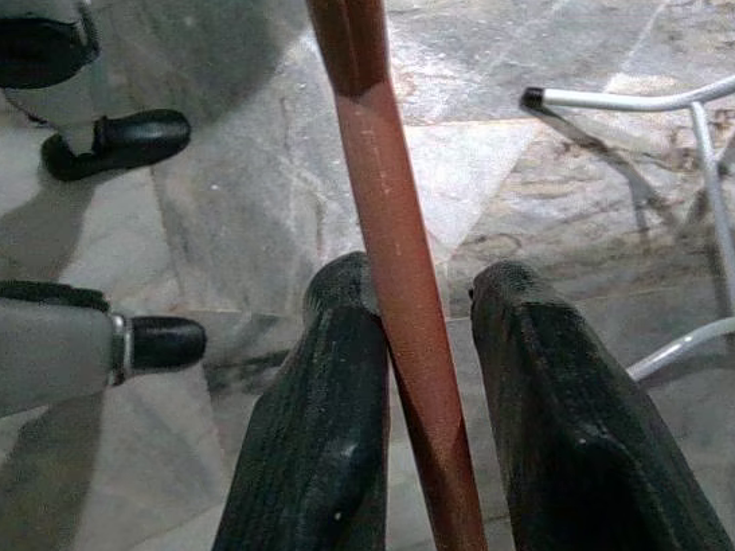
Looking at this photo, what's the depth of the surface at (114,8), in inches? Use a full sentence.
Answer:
Along the camera's viewing axis, the surface at (114,8) is 30.3 inches out.
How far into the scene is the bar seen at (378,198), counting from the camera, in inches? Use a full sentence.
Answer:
The estimated depth of the bar seen at (378,198) from the camera is 2.8 inches.
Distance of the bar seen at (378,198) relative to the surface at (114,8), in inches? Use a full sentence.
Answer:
As the crow flies, the surface at (114,8) to the bar seen at (378,198) is 34.0 inches.
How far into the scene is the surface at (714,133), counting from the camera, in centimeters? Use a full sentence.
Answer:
Measured from the camera, the surface at (714,133) is 90.3 centimeters away.
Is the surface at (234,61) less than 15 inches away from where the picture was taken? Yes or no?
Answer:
No
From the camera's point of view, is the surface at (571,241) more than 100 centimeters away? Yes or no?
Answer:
No
